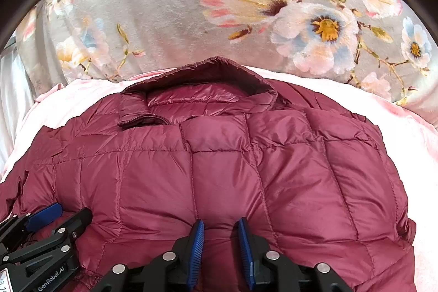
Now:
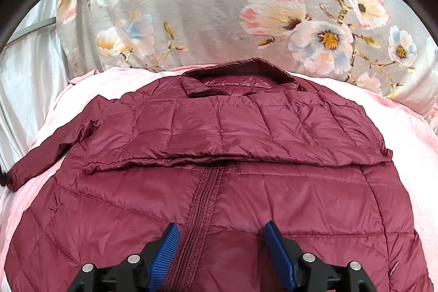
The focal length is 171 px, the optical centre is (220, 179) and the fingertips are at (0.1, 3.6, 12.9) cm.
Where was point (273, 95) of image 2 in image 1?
[223, 126]
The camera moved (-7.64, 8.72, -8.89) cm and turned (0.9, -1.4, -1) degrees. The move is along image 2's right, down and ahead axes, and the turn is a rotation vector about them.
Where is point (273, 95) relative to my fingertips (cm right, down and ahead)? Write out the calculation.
Same point in image 1: (223, 126)
Lens distortion: too large to triangulate
Depth by eye ≈ 24.3 cm
Right of the camera ≈ 8.6 cm
Down from the camera ≈ -13.5 cm
From the fingertips = (right, down, depth) - fingertips = (8.6, -13.5, 24.3) - (0.1, 3.6, 12.9) = (8.5, -17.1, 11.4) cm
Is that point where the fingertips would close? no
